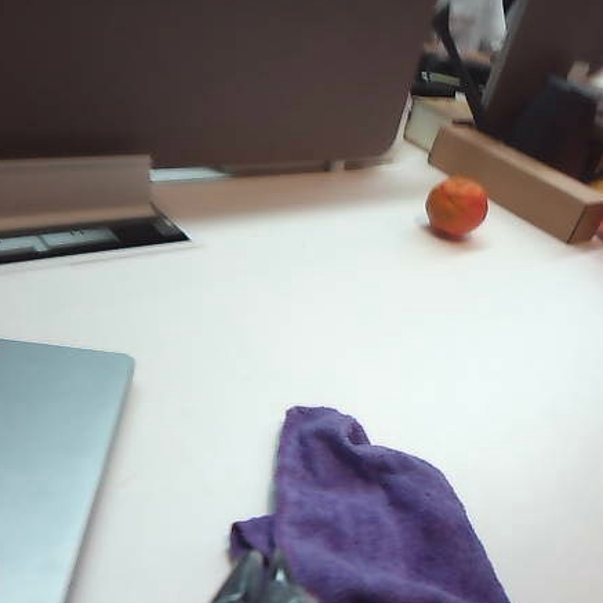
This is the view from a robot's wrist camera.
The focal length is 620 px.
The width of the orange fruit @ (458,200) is 3.1 inches.
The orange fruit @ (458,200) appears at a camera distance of 32.5 inches.
